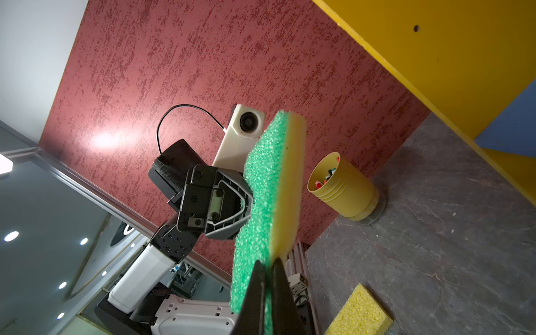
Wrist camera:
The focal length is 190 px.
### Suppose both were swapped for identical balls at the same spots. Which ball would appear tinier, the yellow cup or the green sponge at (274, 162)?
The yellow cup.

### Moving sideways, through which edge could the yellow cup leave the frame only after the longer trip: right or left?
Left.

